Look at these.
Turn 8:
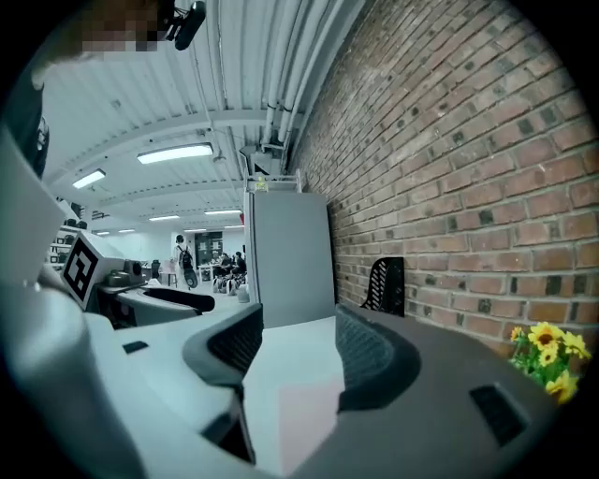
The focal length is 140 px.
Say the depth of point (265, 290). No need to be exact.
0.8 m
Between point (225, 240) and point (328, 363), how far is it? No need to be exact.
4.7 m
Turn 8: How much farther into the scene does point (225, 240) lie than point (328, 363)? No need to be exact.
3.9 m
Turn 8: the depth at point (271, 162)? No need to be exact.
2.1 m
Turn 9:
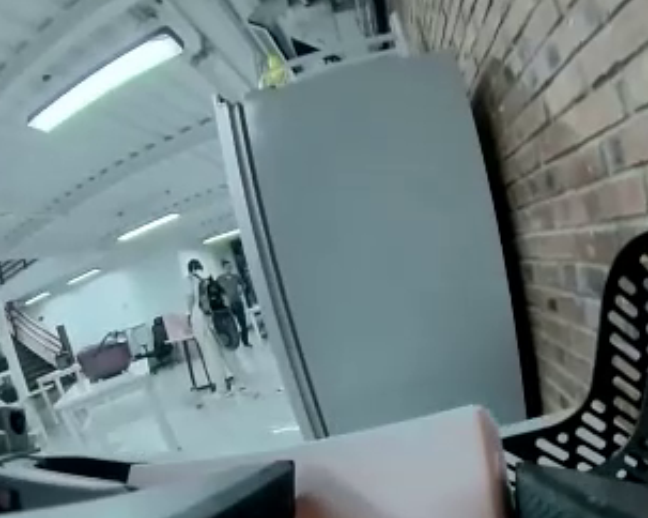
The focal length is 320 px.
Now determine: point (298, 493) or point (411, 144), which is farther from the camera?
point (411, 144)
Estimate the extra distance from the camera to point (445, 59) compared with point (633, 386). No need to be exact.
0.4 m
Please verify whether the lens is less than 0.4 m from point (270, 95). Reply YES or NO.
NO
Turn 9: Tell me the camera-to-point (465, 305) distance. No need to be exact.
0.6 m
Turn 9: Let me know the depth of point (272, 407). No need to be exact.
2.8 m
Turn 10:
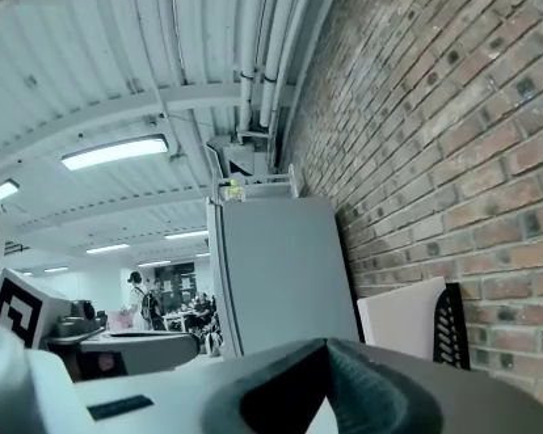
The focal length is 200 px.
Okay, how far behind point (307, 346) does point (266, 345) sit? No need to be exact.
0.6 m
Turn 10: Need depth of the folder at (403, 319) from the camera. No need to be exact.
0.3 m
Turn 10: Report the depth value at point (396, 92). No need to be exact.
0.5 m
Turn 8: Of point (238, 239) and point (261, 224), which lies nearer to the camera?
point (261, 224)
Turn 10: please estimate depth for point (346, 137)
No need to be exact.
0.8 m
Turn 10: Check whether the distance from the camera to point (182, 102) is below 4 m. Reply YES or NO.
YES
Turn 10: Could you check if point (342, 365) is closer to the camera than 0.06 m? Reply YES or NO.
NO
